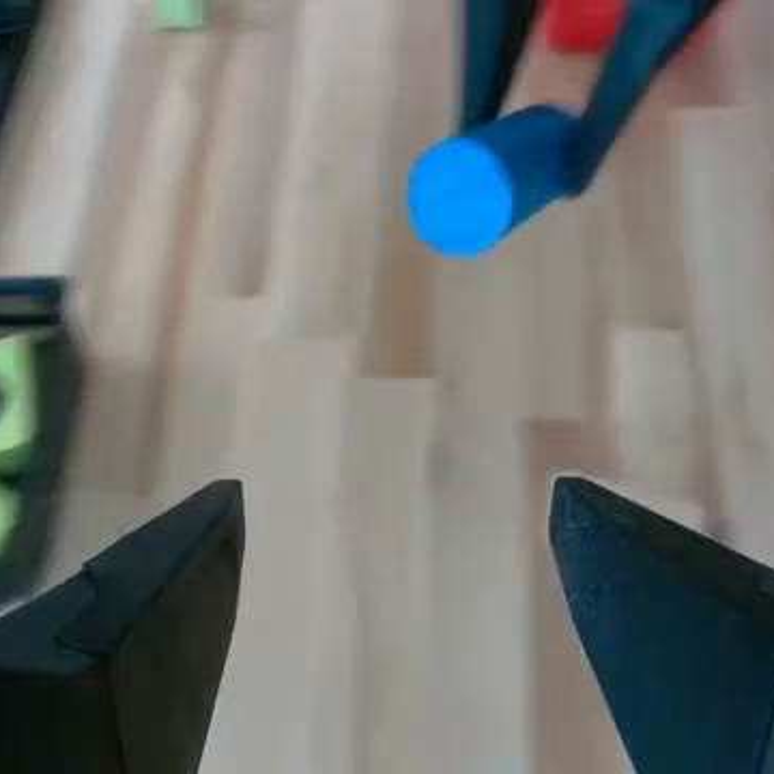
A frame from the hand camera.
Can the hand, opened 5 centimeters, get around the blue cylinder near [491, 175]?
yes

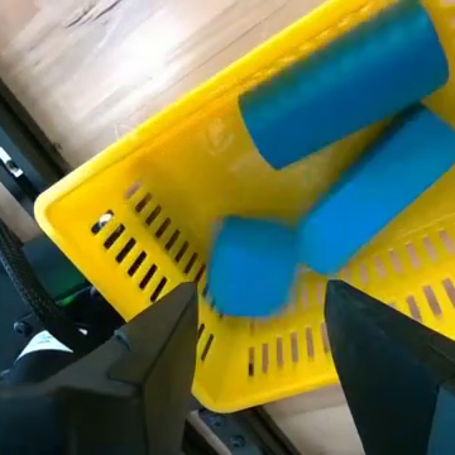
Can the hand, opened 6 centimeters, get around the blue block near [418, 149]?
yes

